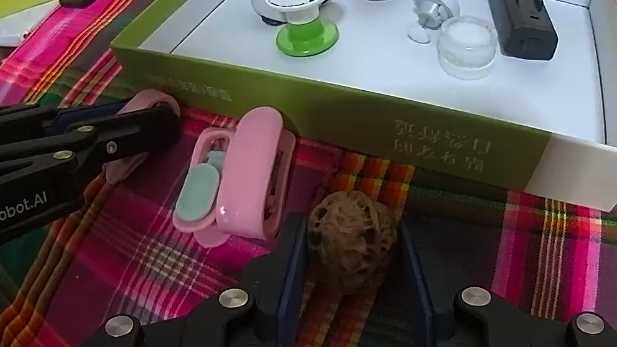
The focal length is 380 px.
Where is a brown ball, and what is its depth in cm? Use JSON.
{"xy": [351, 240], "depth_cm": 10.5}
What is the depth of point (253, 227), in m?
0.115
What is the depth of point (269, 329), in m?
0.071
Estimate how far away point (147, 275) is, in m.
0.126
